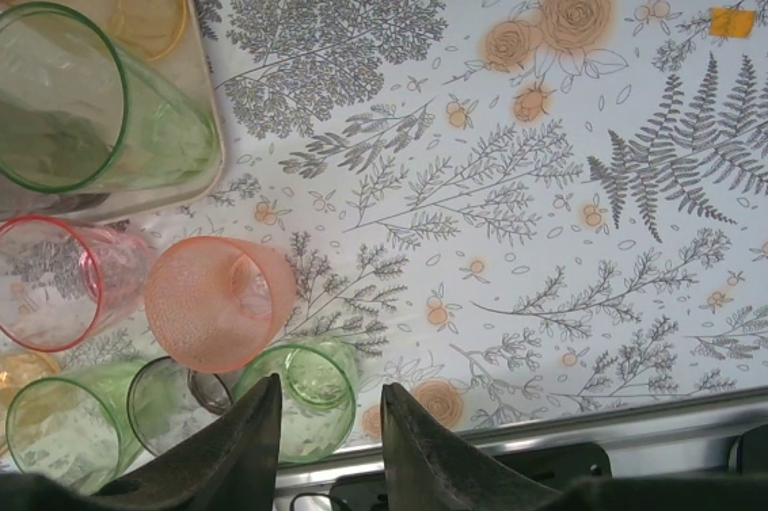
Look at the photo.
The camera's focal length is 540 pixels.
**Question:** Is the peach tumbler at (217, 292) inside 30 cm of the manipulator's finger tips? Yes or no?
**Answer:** yes

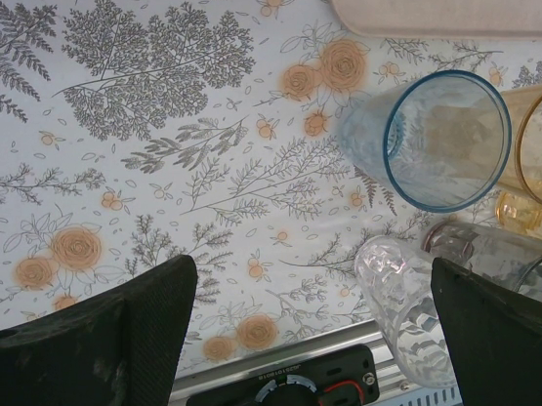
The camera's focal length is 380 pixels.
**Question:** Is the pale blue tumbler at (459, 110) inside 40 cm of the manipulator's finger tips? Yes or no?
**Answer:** yes

